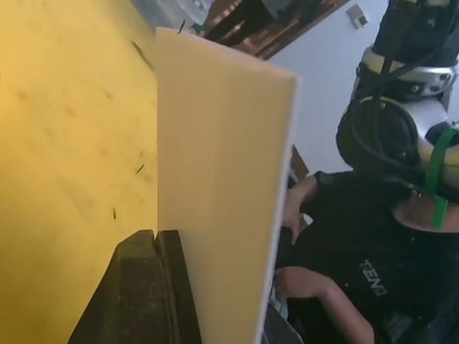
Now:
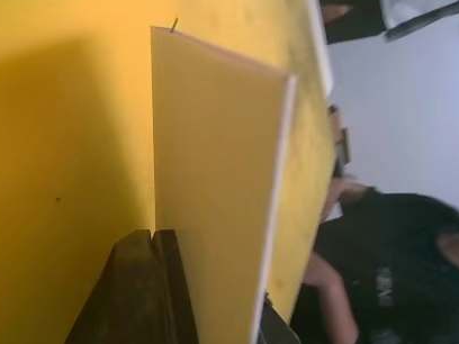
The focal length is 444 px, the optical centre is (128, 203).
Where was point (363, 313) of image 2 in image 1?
[366, 307]
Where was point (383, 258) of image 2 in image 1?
[358, 249]
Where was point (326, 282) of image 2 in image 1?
[323, 290]
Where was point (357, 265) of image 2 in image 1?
[339, 266]
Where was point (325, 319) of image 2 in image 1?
[335, 328]
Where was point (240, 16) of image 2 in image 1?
[99, 99]
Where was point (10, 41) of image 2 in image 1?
out of view
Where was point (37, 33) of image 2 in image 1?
out of view
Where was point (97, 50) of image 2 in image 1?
out of view
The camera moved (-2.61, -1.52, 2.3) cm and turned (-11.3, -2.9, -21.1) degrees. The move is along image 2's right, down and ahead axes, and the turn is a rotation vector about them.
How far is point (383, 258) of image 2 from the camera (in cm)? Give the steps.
Same point in image 1: (358, 249)
Lens distortion: small
With the camera's turn undone = (358, 249) rotated by (11.3, 2.9, 21.1) degrees = (365, 248)
Parallax in x = 365 - 383 = -18 px
Pixels from centre = 365 - 128 = 237 px
Depth = (focal length * move right - pixels from centre * move ahead) / parallax = (444 * (-2.61) - 237 * 2.3) / (-18) = (-1158.84 - 545.1) / (-18) = -1703.94 / (-18) = 94.7 cm
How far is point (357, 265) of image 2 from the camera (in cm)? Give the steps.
Same point in image 1: (339, 266)
Lens distortion: small
With the camera's turn undone = (339, 266) rotated by (11.3, 2.9, 21.1) degrees = (340, 256)
Parallax in x = 340 - 357 = -17 px
Pixels from centre = 340 - 128 = 212 px
Depth = (focal length * move right - pixels from centre * move ahead) / parallax = (444 * (-2.61) - 212 * 2.3) / (-17) = (-1158.84 - 487.6) / (-17) = -1646.44 / (-17) = 96.8 cm
